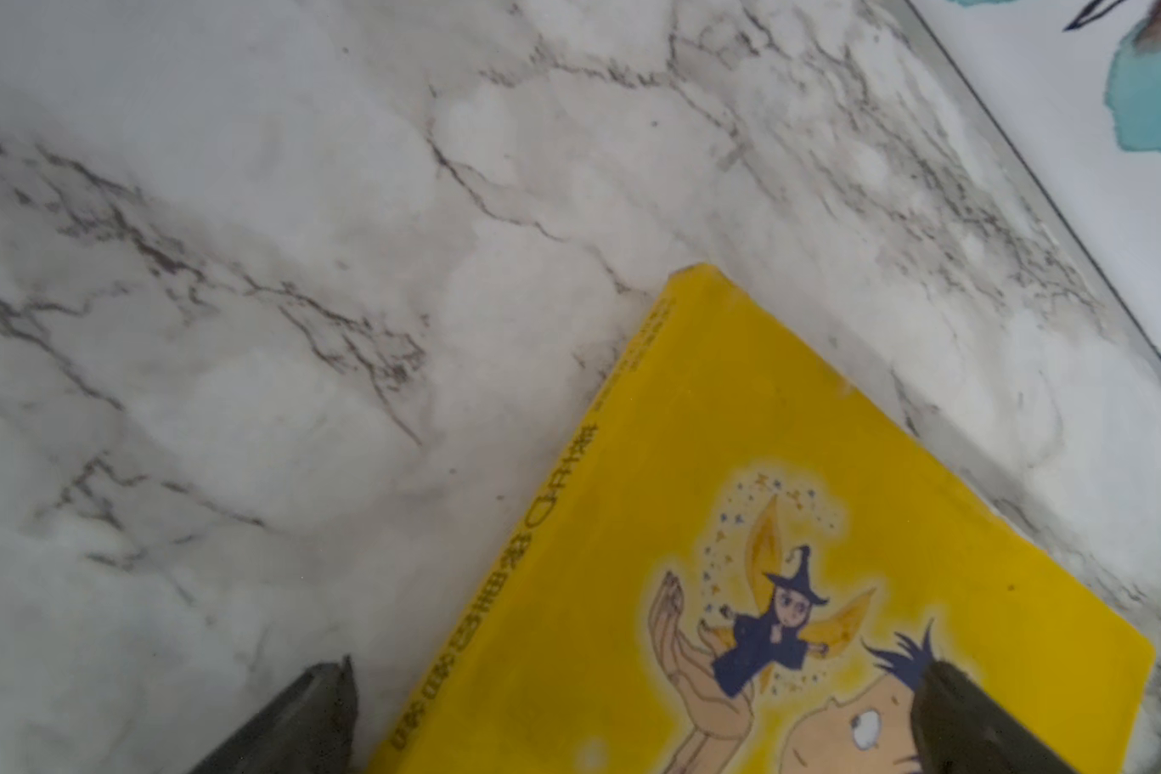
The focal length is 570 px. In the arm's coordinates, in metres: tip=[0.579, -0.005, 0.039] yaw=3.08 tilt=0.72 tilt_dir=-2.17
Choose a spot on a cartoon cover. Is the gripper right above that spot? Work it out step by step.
Cartoon cover: at (555, 681)
Spot straight below the gripper: (583, 650)
Gap right in the image: about -0.006 m
Gap up in the image: about -0.004 m
Image right, in the arm's axes = (cos(yaw), sin(yaw)) = (cos(3.08), sin(3.08)) = (-0.998, 0.062)
Image up, in the arm's axes = (-sin(yaw), cos(yaw)) = (-0.062, -0.998)
Move = gap right * image right + gap up * image up = -0.006 * (-0.998, 0.062) + (-0.004) * (-0.062, -0.998) = (0.006, 0.004) m
Target = tip + move = (0.579, -0.005) + (0.006, 0.004) = (0.585, -0.001) m
Distance to move = sqrt(0.006^2 + 0.004^2) = 0.007 m
Lined up (within 0.02 m)? 0.007 < 0.02, so yes
